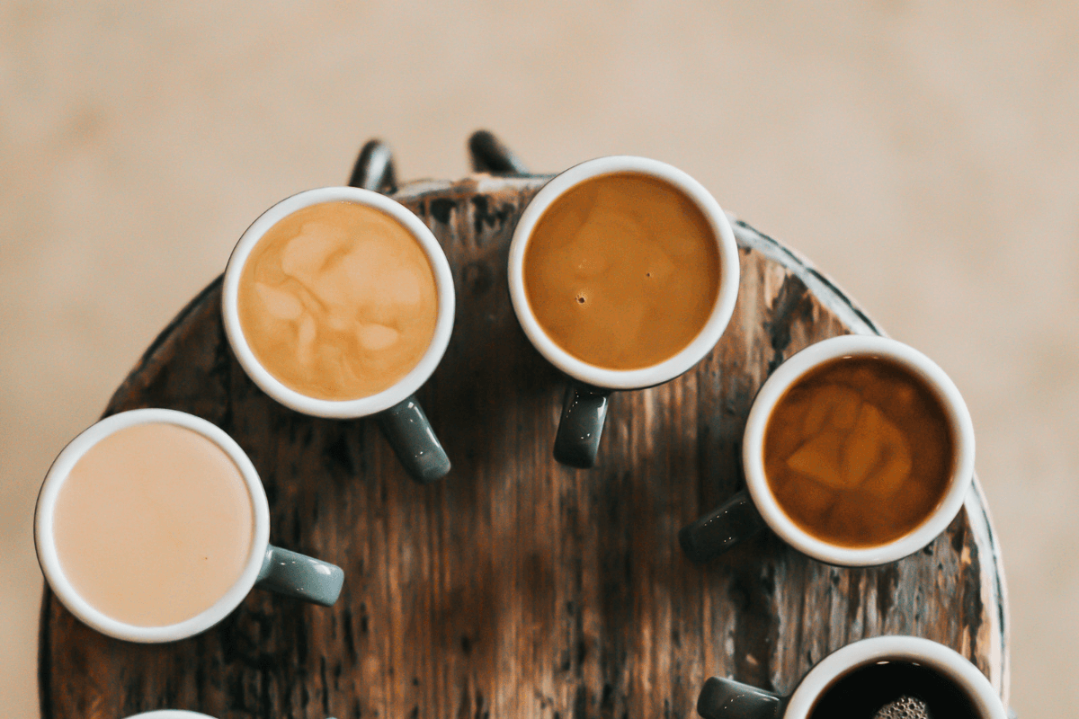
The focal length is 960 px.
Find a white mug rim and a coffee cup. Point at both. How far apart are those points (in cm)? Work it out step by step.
White mug rim: at (50, 545), depth ≈ 33.7 cm
Coffee cup: at (620, 284), depth ≈ 35.7 cm
Gap in the image plane ≈ 22.3 cm
Depth gap = 35.7 - 33.7 = 2.0 cm
Total distance = √(gap in the image plane² + depth gap²) = √(22.3² + 2.0²) = 22.4 cm
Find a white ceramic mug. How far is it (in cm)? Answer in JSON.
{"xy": [593, 375], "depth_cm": 33.3}
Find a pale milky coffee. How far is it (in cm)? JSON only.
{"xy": [152, 524], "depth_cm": 34.4}
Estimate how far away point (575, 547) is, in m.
0.372
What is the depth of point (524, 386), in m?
0.375
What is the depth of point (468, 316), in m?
0.374
